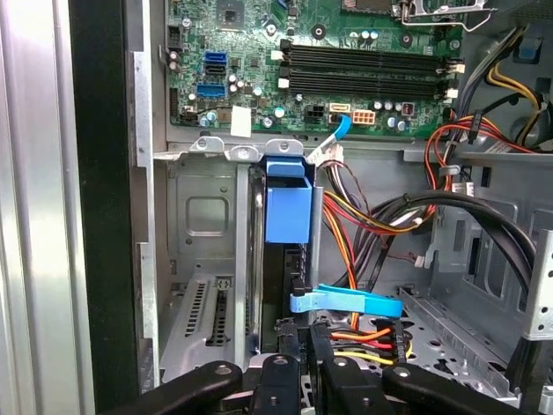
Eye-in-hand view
- Is the distance from the camera to pixel (260, 107) smaller than the distance from the camera to the flat blue connector lead at (347, 301)? Reply YES or NO.
= NO
- How far away from the viewer does pixel (229, 300) sit? Report lengths in centimetres. Round it.
= 27
- Do you think pixel (69, 285) or pixel (541, 352) is closer to the camera?
= pixel (541, 352)
- Please tell me the depth of pixel (440, 313) as seen from the camera. Report lengths in centimetres. Round it.
= 31
- Along the viewing direction, how far away is pixel (256, 87)? Report lengths in centimetres. Round it.
= 28
- How far is pixel (256, 87) to the flat blue connector lead at (347, 301)? Report lengths in centimetres. Round it.
= 19
